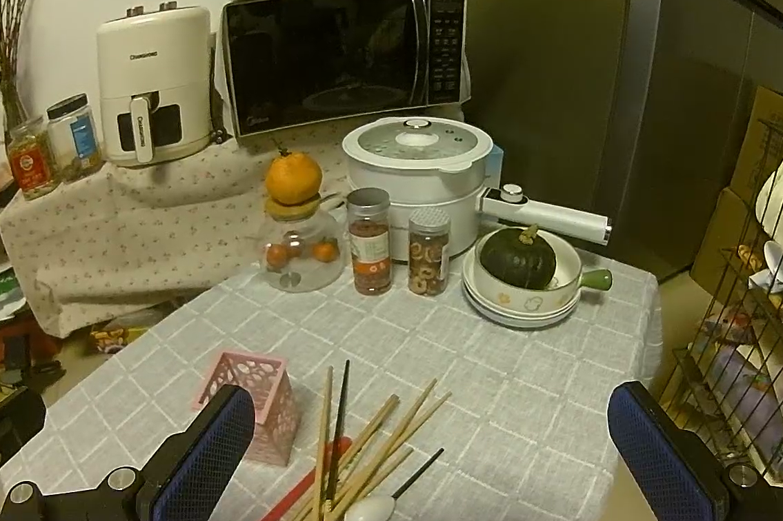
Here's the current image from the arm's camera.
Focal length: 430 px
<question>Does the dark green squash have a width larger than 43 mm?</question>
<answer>yep</answer>
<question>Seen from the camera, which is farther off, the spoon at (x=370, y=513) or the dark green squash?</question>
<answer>dark green squash</answer>
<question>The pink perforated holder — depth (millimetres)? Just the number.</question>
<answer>401</answer>
